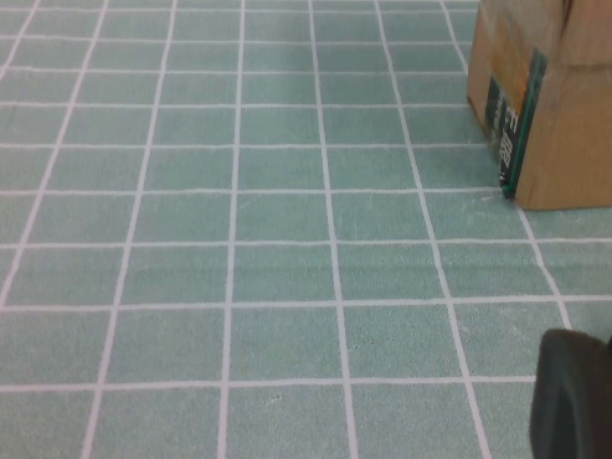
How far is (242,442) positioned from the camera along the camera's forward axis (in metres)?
0.280

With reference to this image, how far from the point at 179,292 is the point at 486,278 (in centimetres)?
14.0

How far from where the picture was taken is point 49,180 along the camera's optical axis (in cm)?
39.7

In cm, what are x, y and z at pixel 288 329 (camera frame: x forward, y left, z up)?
(32.1, 0.7, -4.3)

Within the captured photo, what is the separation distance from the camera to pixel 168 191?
39.2cm

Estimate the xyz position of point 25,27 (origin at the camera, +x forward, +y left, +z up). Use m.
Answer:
(0.527, 0.194, 0.139)

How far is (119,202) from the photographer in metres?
0.385

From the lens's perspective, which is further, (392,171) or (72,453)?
(392,171)

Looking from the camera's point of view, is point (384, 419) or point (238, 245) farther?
point (238, 245)

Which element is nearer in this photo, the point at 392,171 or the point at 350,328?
the point at 350,328

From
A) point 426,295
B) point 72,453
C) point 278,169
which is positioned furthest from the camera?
point 278,169

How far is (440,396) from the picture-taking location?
0.971ft

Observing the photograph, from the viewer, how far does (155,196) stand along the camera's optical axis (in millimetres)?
388

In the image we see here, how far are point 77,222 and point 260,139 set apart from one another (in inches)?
4.46

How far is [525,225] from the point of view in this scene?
37.5 cm

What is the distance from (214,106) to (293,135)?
0.188ft

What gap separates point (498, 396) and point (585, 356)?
207mm

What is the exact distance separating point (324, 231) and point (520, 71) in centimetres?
12.1

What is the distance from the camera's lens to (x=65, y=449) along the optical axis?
0.907 feet

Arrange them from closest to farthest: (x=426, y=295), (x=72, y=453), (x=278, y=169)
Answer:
(x=72, y=453), (x=426, y=295), (x=278, y=169)

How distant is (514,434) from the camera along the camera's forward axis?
0.283 metres

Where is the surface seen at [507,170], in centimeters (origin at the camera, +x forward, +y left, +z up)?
(38.7, -10.3, 3.0)

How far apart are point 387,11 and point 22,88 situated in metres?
0.260
